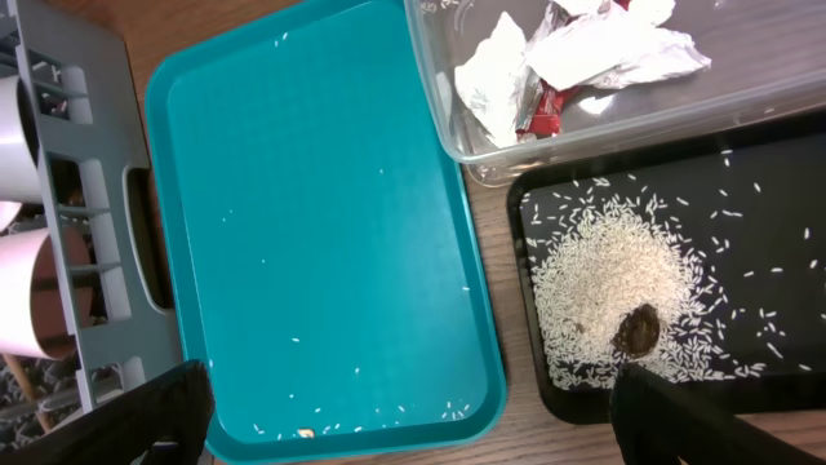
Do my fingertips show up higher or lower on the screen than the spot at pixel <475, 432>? higher
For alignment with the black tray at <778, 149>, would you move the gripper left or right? right
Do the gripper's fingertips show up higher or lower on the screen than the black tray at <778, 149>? lower
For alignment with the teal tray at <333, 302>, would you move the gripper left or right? left
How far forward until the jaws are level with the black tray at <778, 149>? approx. 22.8 cm
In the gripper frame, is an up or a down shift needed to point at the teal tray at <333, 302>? down
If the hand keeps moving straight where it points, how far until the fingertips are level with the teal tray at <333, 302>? approx. 25.2 cm
